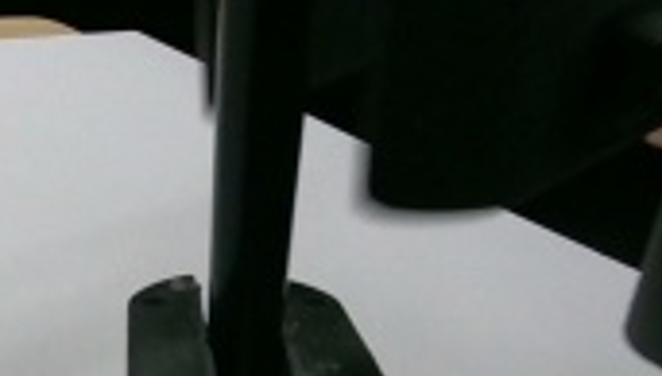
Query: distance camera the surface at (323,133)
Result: About 57.9 cm.
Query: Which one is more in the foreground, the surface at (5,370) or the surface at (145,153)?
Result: The surface at (5,370).
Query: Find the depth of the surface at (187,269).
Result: About 35.6 cm.
